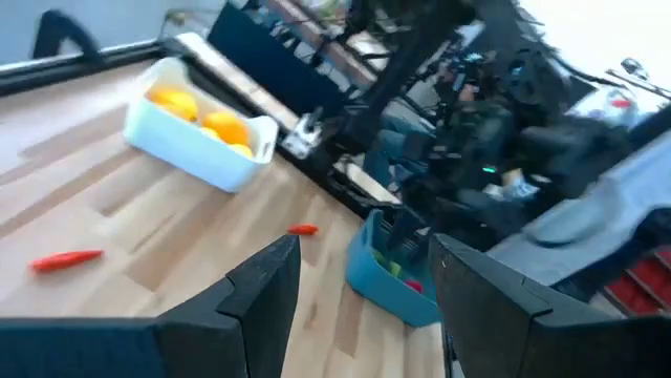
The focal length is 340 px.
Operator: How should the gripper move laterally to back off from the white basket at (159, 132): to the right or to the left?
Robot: Right.
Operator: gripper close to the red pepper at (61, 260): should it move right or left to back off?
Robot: Right.
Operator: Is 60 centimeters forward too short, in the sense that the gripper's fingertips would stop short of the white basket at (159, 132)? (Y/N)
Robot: N.
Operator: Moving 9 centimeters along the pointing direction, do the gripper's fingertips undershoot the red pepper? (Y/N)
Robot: Y.
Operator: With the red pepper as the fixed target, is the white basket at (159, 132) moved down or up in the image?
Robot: Down.
